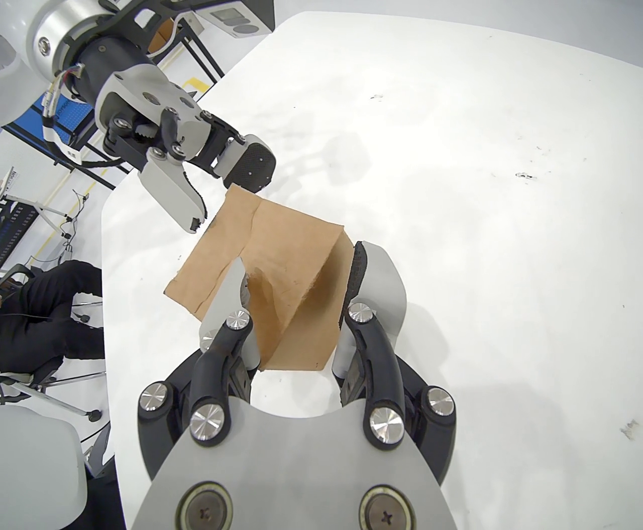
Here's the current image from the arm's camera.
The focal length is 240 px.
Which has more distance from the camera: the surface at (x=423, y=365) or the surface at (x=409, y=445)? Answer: The surface at (x=423, y=365).
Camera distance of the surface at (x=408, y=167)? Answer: 0.210 m, roughly.
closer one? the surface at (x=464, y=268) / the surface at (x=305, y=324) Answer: The surface at (x=305, y=324) sits closer.
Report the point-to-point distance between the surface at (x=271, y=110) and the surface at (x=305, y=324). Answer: Approximately 0.343 m.
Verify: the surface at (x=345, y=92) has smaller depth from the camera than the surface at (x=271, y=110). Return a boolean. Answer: True
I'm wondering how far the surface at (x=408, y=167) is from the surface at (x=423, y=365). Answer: Approximately 0.159 m.
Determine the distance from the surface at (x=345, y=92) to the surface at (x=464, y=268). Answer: Looks like 0.255 m.
